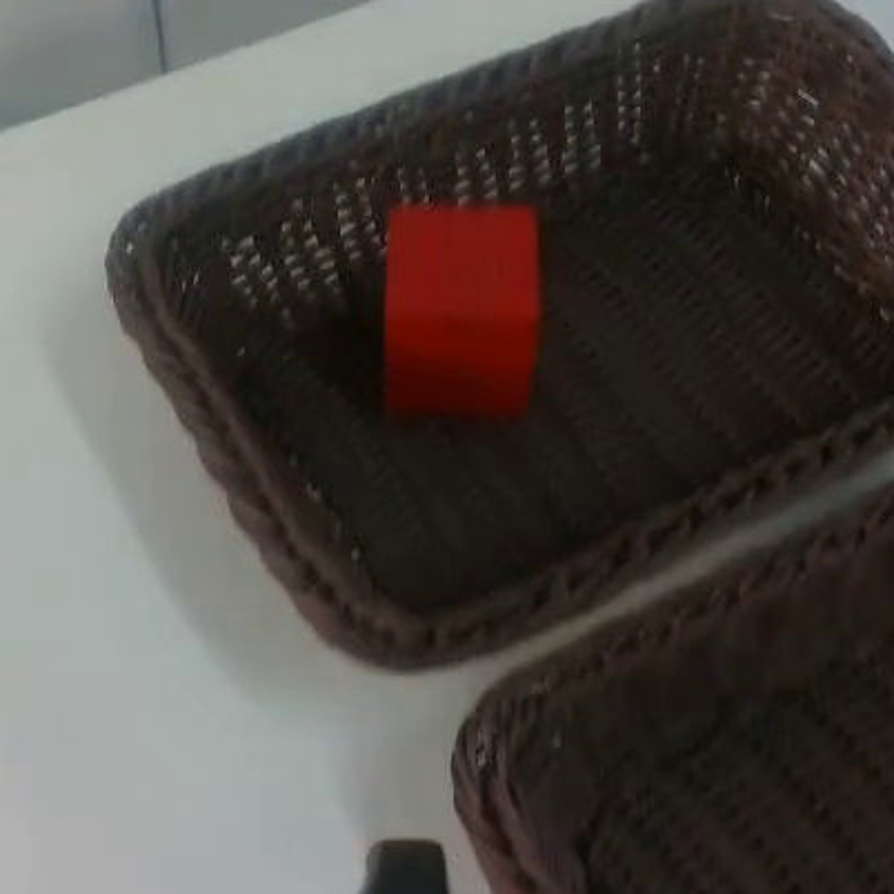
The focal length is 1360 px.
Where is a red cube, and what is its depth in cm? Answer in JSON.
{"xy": [463, 265], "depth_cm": 43.6}
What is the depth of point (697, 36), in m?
0.50
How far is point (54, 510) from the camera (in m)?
0.47
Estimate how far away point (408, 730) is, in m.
0.44
